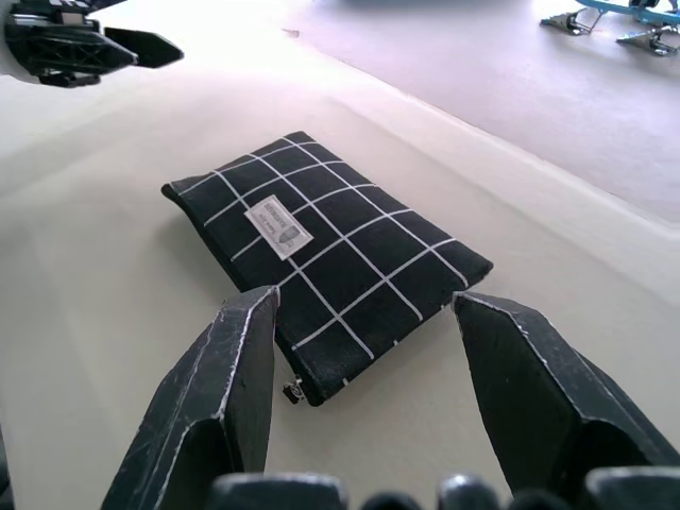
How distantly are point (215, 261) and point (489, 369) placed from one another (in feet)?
0.72

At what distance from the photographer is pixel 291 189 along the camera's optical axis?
27.0 centimetres

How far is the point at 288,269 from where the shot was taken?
0.23 metres

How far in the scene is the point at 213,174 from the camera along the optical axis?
0.29 m

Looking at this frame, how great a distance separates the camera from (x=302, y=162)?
29.5 cm

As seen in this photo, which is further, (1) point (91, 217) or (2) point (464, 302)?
(1) point (91, 217)

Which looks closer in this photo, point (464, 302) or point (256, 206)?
point (464, 302)

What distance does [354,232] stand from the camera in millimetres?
240

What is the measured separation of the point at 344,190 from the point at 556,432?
0.720 feet

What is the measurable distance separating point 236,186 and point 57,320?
5.46 inches

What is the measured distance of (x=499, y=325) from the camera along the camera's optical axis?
0.256 ft

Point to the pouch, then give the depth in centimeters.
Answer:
(328, 250), 23.5 centimeters

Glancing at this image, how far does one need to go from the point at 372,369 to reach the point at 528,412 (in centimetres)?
15.2

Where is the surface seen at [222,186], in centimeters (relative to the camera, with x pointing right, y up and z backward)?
(-7.5, 4.6, -28.2)

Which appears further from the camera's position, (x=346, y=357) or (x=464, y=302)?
(x=346, y=357)

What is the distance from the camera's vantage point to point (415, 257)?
224mm

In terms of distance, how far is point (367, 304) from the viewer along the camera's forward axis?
0.21m

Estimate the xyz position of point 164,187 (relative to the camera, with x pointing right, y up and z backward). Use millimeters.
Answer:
(-120, 47, -294)
